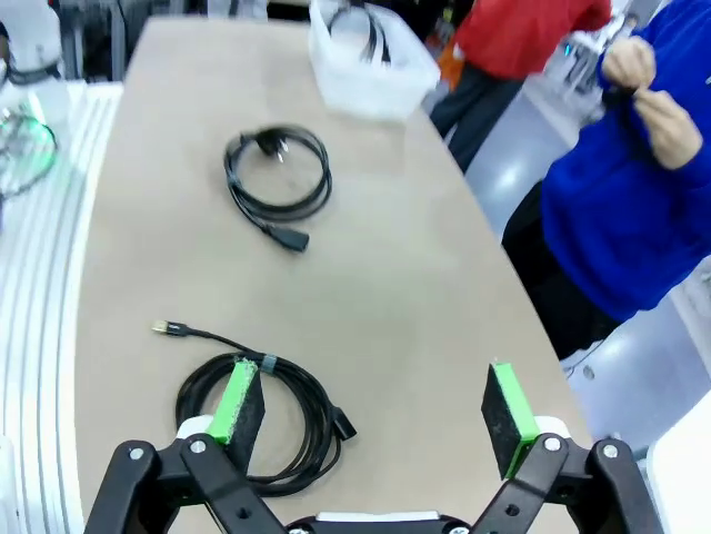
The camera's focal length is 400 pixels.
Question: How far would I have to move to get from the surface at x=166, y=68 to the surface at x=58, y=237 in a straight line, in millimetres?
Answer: 370 mm

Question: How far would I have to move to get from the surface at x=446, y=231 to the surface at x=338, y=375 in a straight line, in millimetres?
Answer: 292 mm

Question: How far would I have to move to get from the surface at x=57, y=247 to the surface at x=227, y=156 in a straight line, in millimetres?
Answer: 340 mm

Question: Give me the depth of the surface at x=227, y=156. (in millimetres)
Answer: 503 mm

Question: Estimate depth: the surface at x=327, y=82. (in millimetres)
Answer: 650 mm

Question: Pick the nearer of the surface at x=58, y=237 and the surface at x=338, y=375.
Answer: The surface at x=338, y=375

